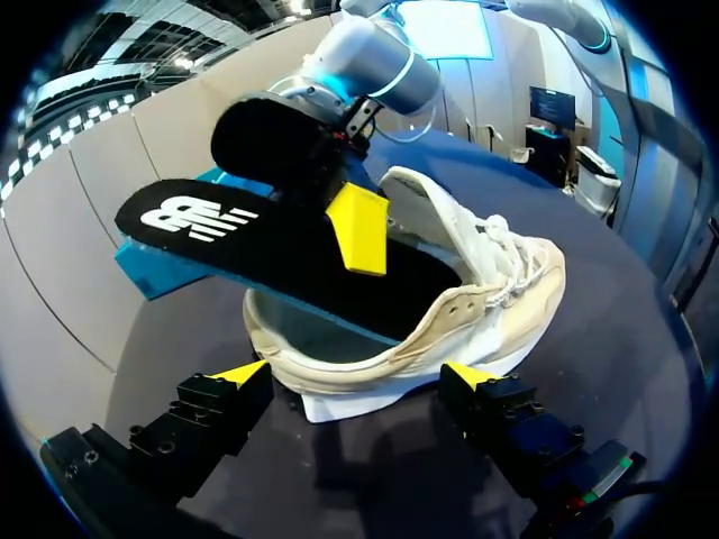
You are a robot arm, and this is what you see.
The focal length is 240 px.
Operator: How much distance separates the camera from the point at [471, 374]?
Robot: 82 mm.
Operator: How far from the point at [534, 157] is the point at [315, 440]?
Robot: 2812 mm.
Operator: Is the point at [361, 216] nearer to the camera than the point at [315, 440], or the other way round?
Robot: The point at [361, 216].
Operator: Find the depth of the point at [227, 282].
Robot: 355 mm.
Operator: Find which of the point at [534, 157] and the point at [552, 188] lies farther from the camera.
Robot: The point at [534, 157].
